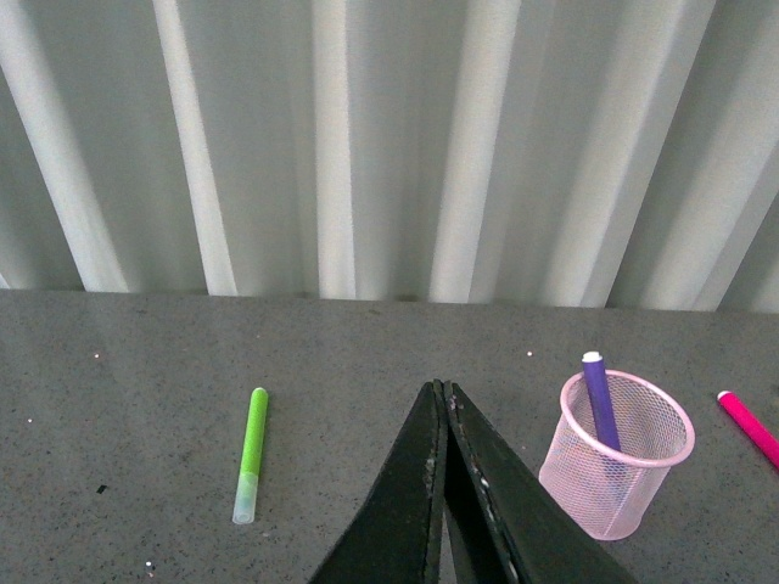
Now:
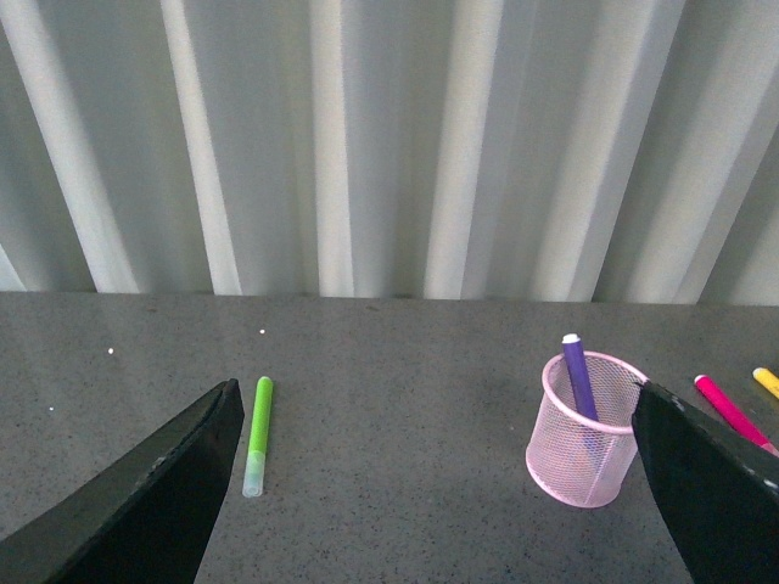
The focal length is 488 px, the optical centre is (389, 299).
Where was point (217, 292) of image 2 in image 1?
[211, 292]
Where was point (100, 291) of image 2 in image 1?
[88, 289]
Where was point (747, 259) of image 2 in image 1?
[772, 265]
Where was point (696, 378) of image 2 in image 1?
[720, 395]
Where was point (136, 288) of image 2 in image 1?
[126, 287]
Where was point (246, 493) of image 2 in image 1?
[236, 520]
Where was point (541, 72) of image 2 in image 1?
[560, 62]
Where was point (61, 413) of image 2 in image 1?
[40, 425]
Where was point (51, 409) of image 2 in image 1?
[30, 421]
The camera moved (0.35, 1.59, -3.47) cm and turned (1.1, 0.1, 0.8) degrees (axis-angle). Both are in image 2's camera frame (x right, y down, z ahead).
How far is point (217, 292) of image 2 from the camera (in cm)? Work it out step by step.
Match in image 1: (211, 292)
Lens distortion: small
Without the rotation = (211, 292) rotated by (-1.1, -0.1, -0.8) degrees = (210, 304)
Parallax in y = 304 − 292 = 12 px
Pixels from centre = 304 − 299 = 5 px
Depth = (focal length × move down − pixels from centre × move ahead) ÷ parallax = (488 × 1.59 − 5 × (-3.47)) ÷ 12 = (775.92 − (-17.35)) ÷ 12 = 793.27 ÷ 12 = 66.1 cm
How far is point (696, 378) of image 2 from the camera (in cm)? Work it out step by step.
Match in image 1: (720, 395)
Lens distortion: small
Without the rotation = (720, 395) rotated by (-1.1, -0.1, -0.8) degrees = (721, 400)
Parallax in x = 721 − 696 = 25 px
Pixels from centre = 721 − 389 = 332 px
Depth = (focal length × move right − pixels from centre × move ahead) ÷ parallax = (488 × 0.35 − 332 × (-3.47)) ÷ 25 = (170.8 − (-1152.04)) ÷ 25 = 1322.84 ÷ 25 = 52.9 cm
